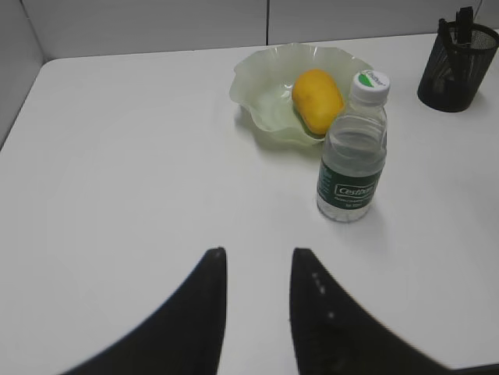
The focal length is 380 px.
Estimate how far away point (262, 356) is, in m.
0.333
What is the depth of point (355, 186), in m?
0.382
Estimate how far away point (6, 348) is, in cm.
33.8
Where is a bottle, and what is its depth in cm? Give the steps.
Pixel: (354, 154)
Edge pixels: (324, 140), (386, 150)
Size in pixels = √((386 − 324)² + (150 − 140)²) = 63 px
Actual size ≈ 5.8 cm
Depth = focal length × actual size / size in pixels = 380 × 5.8 / 63 = 35.0 cm
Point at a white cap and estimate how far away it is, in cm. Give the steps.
Pixel: (369, 87)
Edge pixels: (352, 83), (387, 92)
Size in pixels = √((387 − 352)² + (92 − 83)²) = 36 px
Actual size ≈ 2.9 cm
Depth = focal length × actual size / size in pixels = 380 × 2.9 / 36 = 30.6 cm
